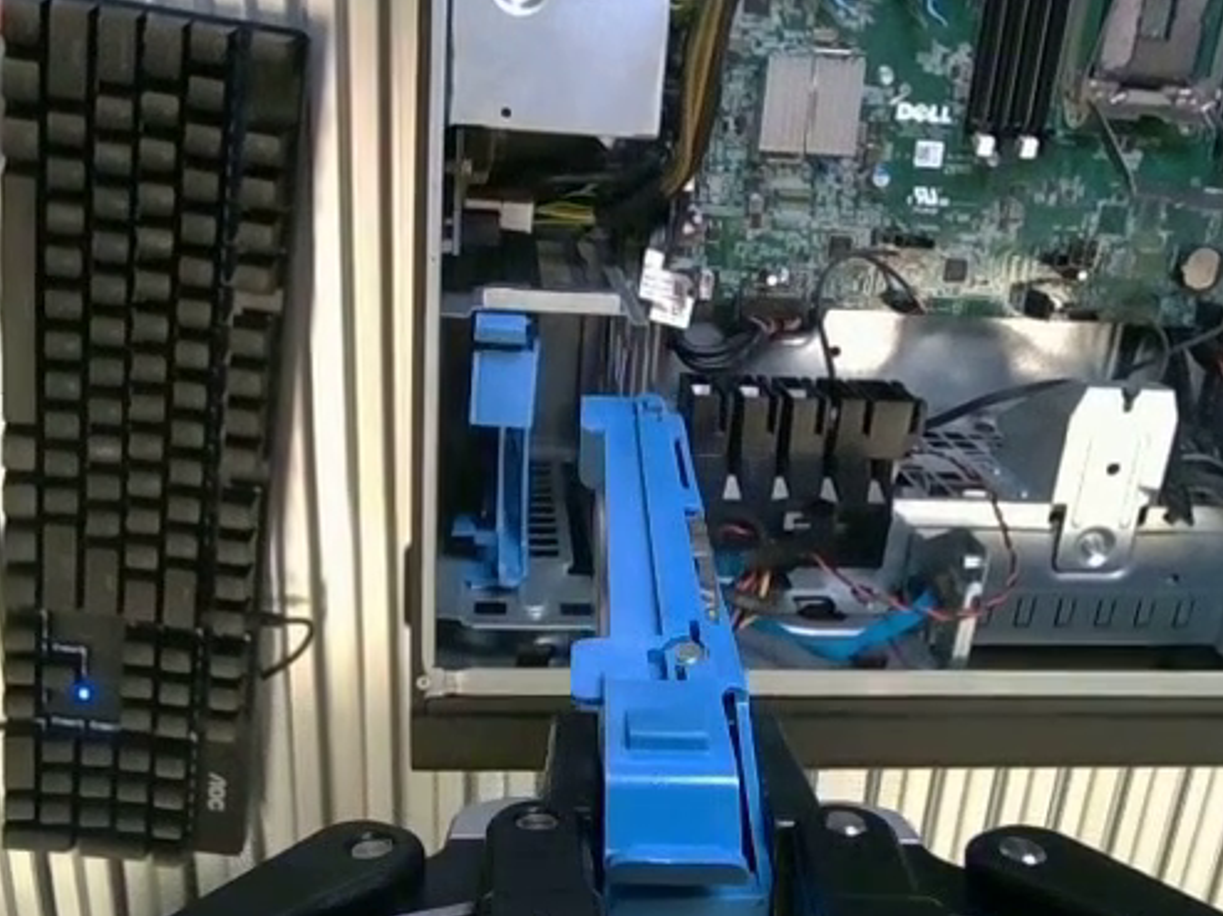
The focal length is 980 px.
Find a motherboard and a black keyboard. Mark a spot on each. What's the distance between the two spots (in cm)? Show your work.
Motherboard: at (1028, 65), depth ≈ 44.4 cm
Black keyboard: at (152, 135), depth ≈ 41.7 cm
Gap in the image plane ≈ 39.0 cm
Depth gap = 44.4 - 41.7 = 2.7 cm
Total distance = sqrt(gap in the image plane^2 + depth gap^2) = sqrt(39.0^2 + 2.7^2) = 39.1 cm
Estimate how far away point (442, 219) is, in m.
0.315
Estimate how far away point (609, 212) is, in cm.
38.3
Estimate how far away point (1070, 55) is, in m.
0.446
